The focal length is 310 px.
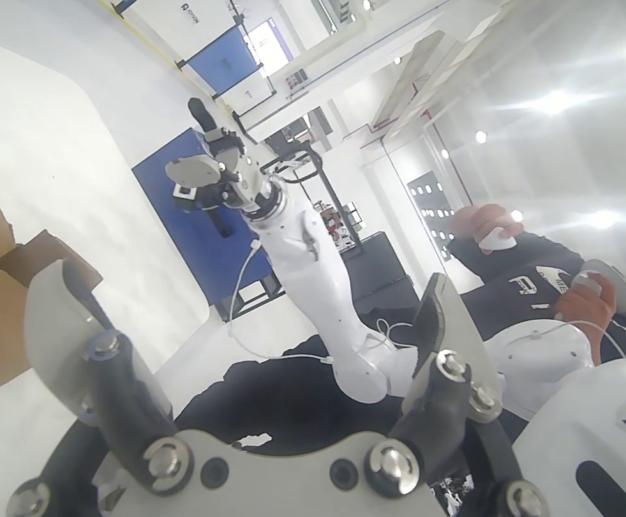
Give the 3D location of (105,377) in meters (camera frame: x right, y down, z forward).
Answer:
(-0.048, 0.028, 0.065)

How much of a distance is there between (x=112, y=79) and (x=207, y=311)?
2.649 m

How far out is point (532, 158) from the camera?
5270mm

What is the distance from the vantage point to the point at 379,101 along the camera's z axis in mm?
7105

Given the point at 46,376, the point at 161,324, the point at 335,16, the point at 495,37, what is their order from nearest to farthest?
the point at 46,376, the point at 161,324, the point at 495,37, the point at 335,16

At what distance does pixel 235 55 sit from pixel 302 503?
18.316 feet

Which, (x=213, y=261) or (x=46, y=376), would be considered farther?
(x=213, y=261)

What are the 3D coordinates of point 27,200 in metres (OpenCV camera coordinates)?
(-0.382, -0.078, 0.359)

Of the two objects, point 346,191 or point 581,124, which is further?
point 346,191

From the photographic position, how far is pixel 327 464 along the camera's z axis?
0.190ft

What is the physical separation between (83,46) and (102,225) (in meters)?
2.636

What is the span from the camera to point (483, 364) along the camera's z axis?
93 millimetres

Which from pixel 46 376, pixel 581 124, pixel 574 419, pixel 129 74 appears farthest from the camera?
pixel 581 124

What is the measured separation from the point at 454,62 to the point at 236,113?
13.535ft

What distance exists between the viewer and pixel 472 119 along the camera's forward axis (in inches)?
241.98

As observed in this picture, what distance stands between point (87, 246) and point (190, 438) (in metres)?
0.483

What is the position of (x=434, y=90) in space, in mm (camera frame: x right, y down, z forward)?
(2518, -3481, 6519)

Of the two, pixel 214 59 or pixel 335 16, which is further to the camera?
pixel 335 16

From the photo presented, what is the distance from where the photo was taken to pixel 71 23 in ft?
6.656

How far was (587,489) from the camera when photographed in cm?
23.0

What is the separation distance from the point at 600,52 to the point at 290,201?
18.164ft

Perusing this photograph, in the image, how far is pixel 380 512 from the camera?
5.1 cm

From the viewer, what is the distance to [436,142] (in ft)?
23.475
